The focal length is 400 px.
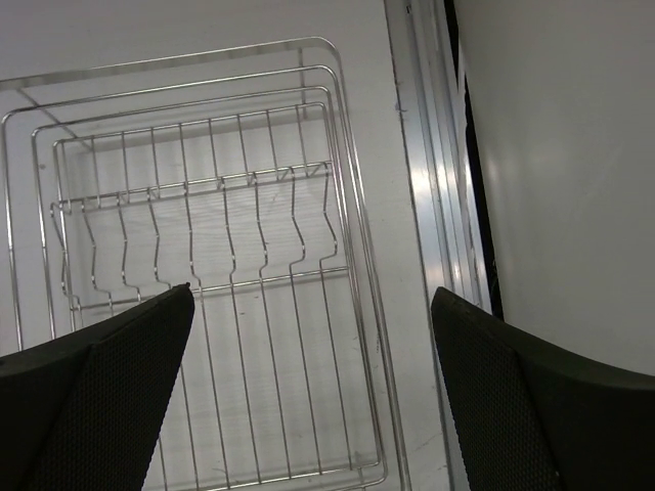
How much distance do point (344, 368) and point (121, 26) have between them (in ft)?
1.454

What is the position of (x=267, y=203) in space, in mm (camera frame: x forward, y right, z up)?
(425, -64, 51)

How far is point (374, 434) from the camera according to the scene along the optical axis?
412mm

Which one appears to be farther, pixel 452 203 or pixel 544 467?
pixel 452 203

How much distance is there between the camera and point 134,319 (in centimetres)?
10.7

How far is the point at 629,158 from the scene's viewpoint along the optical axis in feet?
0.826

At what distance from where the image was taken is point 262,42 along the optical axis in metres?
0.435

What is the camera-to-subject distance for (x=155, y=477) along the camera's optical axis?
409mm

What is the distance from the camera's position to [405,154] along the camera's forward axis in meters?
0.436

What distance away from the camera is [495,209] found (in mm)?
450

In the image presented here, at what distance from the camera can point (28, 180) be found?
0.425 meters

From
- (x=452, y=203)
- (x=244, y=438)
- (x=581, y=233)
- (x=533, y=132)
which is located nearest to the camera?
(x=581, y=233)

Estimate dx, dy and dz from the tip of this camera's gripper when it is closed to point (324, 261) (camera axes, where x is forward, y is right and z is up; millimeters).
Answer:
(273, 3, 6)

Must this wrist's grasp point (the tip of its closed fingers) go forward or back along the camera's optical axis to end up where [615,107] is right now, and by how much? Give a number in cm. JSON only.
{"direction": "forward", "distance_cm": 10.9}

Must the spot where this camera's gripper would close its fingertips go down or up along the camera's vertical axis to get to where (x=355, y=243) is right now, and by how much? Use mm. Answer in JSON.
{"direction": "up", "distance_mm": 25}

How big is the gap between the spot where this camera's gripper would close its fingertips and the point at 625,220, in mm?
234

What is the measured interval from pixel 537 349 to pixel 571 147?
27.8 centimetres

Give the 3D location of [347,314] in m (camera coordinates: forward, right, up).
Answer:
(0.420, 0.020, -0.066)

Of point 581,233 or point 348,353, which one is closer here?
point 581,233

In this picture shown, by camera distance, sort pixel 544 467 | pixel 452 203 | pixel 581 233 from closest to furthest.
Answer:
pixel 544 467 → pixel 581 233 → pixel 452 203

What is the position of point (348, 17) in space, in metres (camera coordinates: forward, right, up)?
(0.436, 0.023, 0.256)

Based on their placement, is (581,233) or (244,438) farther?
(244,438)

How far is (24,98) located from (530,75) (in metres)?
0.516

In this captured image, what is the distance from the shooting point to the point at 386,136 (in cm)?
43.1

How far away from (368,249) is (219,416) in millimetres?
233

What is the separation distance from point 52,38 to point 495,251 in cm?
54.8
